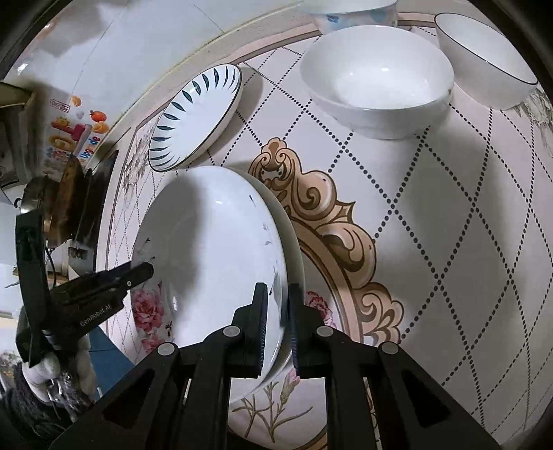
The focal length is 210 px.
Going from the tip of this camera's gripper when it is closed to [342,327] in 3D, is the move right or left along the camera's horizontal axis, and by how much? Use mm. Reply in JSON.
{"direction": "right", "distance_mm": 46}

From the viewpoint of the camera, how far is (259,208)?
133 millimetres

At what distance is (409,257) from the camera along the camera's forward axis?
12.3 cm

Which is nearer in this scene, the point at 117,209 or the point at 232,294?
the point at 232,294

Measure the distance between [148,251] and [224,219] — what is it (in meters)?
0.108

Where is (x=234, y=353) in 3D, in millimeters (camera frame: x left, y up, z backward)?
(16, -45, -72)

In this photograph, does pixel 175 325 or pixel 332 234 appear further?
pixel 175 325

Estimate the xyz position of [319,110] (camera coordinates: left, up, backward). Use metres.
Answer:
(-0.041, 0.117, -0.174)

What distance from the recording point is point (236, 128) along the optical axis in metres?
0.221

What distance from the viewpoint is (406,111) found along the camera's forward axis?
0.084m

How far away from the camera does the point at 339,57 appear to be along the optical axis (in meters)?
0.153

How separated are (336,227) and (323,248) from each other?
0.018 m

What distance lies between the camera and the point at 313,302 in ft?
0.493

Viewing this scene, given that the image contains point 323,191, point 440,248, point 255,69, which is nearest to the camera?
point 440,248

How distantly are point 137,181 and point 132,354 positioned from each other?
312 mm

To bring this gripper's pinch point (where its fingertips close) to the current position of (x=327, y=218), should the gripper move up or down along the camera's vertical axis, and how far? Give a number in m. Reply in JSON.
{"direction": "up", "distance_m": 0.049}

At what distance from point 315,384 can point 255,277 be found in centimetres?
9.9

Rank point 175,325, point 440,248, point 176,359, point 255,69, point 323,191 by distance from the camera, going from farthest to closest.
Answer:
point 255,69
point 175,325
point 323,191
point 440,248
point 176,359

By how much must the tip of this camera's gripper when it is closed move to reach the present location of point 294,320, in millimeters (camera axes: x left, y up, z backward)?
(-7, -2, 38)

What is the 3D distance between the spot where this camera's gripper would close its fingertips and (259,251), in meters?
0.037

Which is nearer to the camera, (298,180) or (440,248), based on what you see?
(440,248)

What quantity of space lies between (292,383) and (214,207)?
163mm

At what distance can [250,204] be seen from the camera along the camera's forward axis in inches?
5.89

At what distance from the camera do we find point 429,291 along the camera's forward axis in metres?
0.112

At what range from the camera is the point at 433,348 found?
102mm

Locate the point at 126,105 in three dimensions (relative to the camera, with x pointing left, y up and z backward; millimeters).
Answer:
(387, 338, -377)

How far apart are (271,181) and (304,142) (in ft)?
0.150
